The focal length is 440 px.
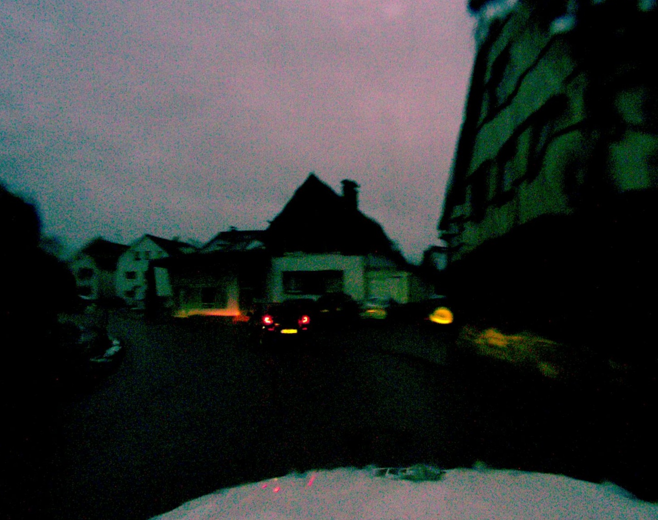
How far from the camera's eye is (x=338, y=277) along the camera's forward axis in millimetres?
29911

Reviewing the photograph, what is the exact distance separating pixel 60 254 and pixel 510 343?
385 inches

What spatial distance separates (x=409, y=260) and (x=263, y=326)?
15.0m

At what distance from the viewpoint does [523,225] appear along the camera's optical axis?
846cm

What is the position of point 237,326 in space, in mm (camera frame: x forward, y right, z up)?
(33252, -6357, -4791)

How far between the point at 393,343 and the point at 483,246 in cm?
497

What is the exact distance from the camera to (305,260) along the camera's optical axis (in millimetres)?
30721

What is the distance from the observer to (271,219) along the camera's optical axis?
102 feet

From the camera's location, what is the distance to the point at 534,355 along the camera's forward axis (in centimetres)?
774

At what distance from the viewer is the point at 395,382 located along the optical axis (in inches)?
317

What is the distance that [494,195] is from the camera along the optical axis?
33.9 feet

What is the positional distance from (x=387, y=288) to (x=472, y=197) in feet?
54.7

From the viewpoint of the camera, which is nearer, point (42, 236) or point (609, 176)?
point (609, 176)

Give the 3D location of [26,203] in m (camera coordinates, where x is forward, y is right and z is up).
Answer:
(10.66, -6.21, 1.11)

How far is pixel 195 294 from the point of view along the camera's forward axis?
3618 centimetres

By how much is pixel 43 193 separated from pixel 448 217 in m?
20.8

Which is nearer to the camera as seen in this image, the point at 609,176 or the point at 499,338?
the point at 609,176

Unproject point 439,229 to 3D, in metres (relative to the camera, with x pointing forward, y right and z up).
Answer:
(27.12, 6.94, 1.93)

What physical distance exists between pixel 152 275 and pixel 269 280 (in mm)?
14118

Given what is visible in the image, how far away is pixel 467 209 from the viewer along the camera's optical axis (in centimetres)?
1269
